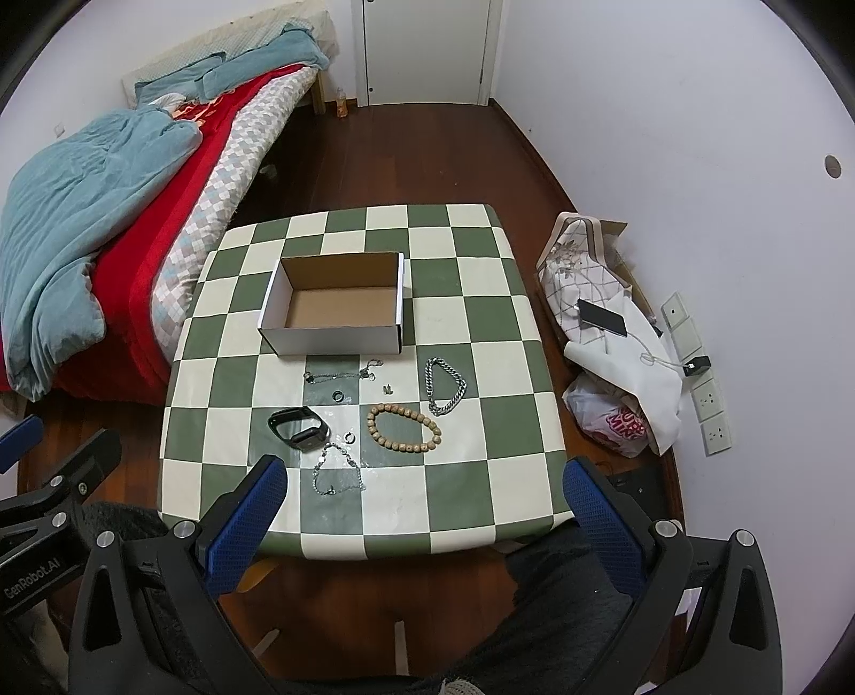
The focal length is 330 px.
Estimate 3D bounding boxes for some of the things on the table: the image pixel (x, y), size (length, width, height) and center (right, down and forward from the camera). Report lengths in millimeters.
- white cardboard box: [343, 303]; [189, 137, 69]; [-128, -60, 437] mm

